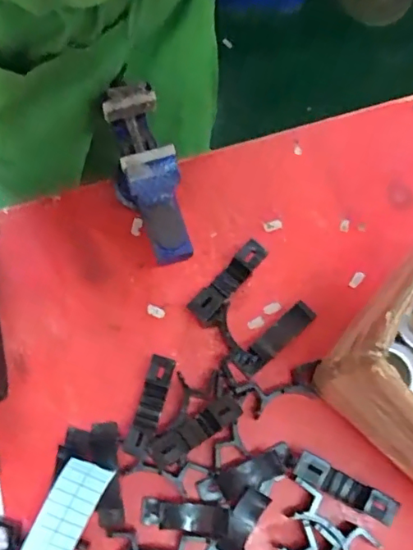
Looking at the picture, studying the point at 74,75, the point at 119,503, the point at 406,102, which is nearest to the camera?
the point at 119,503

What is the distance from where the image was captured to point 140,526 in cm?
48.4

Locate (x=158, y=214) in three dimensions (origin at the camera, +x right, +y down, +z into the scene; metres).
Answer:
(-0.048, -0.058, 0.512)

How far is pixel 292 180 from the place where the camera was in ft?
2.07

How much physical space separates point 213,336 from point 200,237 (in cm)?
11.6

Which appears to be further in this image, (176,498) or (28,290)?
(28,290)

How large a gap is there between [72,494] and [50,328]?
0.597ft

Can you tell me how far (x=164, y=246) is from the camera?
1.661 ft

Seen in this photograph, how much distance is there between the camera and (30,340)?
0.54m

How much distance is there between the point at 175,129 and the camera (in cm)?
69.4

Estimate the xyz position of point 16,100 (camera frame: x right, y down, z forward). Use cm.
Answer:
(-18.9, -17.2, 52.1)

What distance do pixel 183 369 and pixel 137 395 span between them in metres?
0.06

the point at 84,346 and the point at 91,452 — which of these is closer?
the point at 91,452

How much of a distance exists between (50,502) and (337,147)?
20.01 inches

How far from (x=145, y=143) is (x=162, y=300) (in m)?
0.17

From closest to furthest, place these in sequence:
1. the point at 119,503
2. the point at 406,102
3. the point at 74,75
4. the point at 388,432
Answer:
the point at 388,432 < the point at 119,503 < the point at 74,75 < the point at 406,102

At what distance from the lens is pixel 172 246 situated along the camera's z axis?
51.2cm

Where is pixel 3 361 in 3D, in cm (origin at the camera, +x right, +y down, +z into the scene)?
(-21.9, 9.4, 53.2)

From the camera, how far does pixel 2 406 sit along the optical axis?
0.51 meters

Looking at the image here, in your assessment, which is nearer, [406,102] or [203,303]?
[203,303]

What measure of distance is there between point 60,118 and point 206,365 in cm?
30.3

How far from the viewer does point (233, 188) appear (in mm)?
614

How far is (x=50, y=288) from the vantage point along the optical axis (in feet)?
1.84
